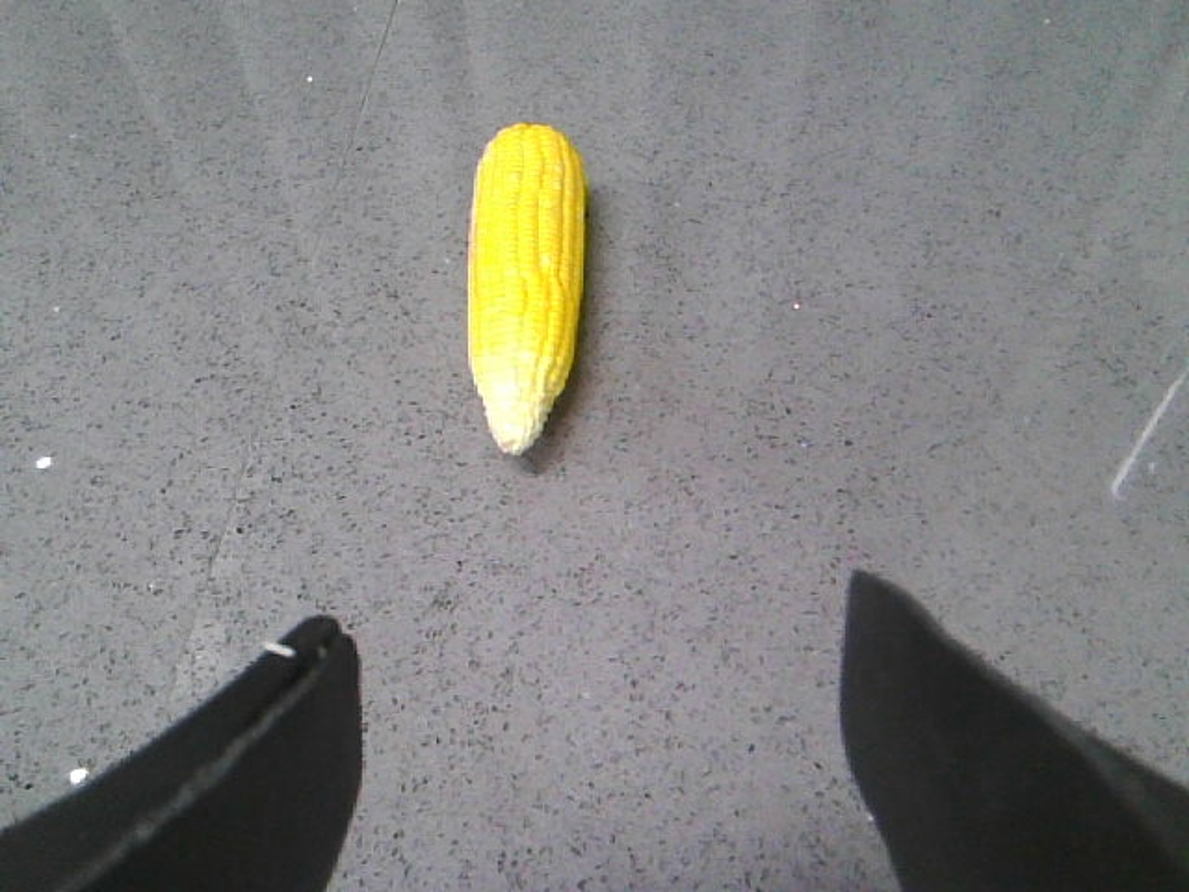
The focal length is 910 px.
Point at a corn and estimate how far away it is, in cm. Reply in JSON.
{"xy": [530, 181], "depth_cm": 39.9}
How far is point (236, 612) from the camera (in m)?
0.317
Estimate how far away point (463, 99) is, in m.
0.529
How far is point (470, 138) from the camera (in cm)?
50.4
